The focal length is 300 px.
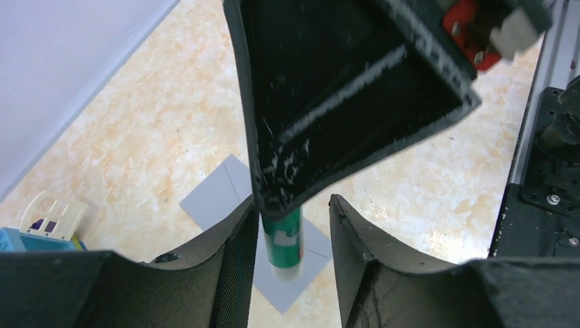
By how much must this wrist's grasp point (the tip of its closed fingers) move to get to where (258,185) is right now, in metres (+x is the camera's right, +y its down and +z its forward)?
(-0.013, -0.012, -0.042)

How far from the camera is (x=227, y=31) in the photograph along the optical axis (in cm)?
59.7

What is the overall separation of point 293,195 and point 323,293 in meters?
0.312

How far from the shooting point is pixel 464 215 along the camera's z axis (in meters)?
0.394

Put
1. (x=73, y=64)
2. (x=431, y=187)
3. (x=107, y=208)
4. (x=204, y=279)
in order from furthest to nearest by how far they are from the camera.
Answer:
(x=73, y=64) → (x=107, y=208) → (x=431, y=187) → (x=204, y=279)

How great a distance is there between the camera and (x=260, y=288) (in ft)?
1.266

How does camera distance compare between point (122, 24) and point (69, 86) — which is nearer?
point (69, 86)

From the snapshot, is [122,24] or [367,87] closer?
[367,87]

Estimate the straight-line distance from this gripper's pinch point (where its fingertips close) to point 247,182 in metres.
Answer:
0.310

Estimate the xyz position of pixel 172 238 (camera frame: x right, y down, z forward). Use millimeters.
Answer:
(-179, 109, 428)

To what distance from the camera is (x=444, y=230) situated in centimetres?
38.9

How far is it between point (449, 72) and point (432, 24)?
0.45 inches

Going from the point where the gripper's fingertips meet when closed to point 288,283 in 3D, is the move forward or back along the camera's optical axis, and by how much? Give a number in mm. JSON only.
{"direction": "forward", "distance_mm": 235}

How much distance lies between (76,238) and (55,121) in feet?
0.832

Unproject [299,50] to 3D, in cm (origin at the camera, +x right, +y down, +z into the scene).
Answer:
(0.1, -3.0, 7.8)

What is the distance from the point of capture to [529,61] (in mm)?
485

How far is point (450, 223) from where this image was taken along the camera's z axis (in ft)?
1.289

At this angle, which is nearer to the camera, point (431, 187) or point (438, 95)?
point (438, 95)

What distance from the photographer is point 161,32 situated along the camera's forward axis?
2.036 feet

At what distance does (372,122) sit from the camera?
0.084 metres

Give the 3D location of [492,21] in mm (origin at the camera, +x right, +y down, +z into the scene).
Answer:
(42, -30, 62)

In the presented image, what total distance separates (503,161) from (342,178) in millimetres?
429

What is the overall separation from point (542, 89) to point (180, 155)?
1.924 ft

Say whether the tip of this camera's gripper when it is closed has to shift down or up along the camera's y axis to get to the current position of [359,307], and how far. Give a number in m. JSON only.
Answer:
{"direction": "down", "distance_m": 0.019}

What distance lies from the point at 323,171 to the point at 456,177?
0.389 meters

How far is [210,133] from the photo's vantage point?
49.7cm

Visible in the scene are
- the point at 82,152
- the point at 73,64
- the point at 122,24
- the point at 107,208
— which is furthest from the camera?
the point at 122,24
